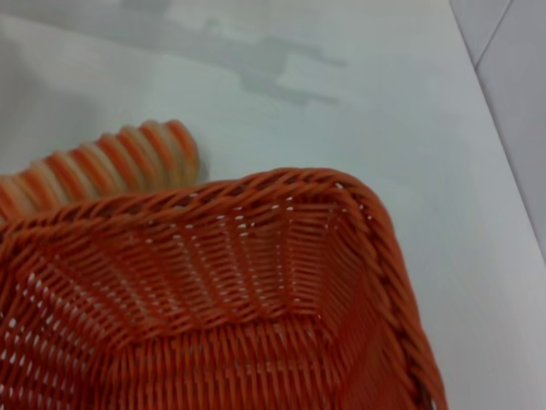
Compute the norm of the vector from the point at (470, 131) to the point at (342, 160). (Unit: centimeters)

14.8 cm or so.

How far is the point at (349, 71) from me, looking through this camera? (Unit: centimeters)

That's 52.7 cm.

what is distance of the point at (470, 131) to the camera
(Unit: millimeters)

I'd estimate 515 mm.

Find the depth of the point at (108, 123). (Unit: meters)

0.429 m.

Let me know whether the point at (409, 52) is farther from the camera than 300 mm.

yes

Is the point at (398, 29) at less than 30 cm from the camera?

no

